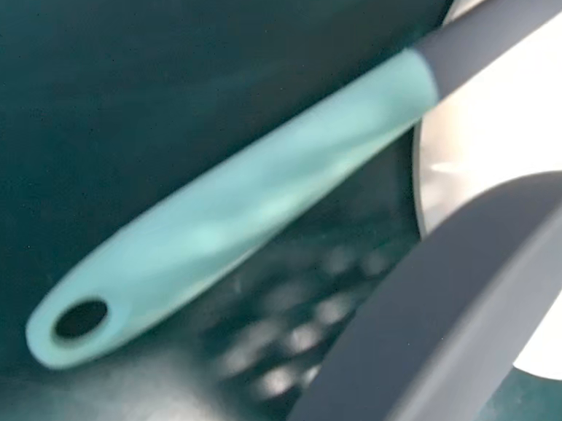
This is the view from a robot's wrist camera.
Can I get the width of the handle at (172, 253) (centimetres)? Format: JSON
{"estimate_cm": 2.2}
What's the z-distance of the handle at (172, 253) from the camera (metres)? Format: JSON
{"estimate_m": 0.116}
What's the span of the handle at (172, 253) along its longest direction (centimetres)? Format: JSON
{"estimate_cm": 11.5}
